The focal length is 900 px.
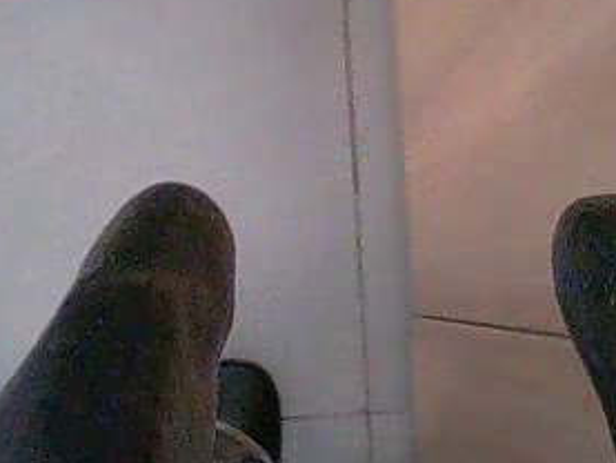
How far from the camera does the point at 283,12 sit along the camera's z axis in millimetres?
631

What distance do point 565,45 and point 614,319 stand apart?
24.7cm

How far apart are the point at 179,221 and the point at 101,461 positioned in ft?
0.126

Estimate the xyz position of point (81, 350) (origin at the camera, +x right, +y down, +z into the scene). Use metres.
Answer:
(-0.017, 0.009, 0.066)

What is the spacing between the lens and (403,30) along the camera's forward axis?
0.596 metres

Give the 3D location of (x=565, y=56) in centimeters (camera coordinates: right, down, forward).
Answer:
(9.1, -6.2, 31.7)

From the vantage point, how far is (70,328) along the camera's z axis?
2.71 inches

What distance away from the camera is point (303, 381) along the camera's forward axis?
0.625 metres

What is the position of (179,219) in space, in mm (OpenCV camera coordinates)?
(-13, -1, 93)

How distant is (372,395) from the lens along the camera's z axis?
24.74 inches

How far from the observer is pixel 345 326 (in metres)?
0.629

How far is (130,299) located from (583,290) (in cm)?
5.0

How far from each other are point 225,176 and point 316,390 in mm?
162

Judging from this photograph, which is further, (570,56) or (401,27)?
(401,27)

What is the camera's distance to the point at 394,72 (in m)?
0.635

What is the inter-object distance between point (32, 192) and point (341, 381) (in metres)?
0.253

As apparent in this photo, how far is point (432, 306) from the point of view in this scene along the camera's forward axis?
1.871ft

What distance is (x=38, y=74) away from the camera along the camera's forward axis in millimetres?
625

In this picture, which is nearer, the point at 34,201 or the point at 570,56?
the point at 570,56

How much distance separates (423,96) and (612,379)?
0.477 m
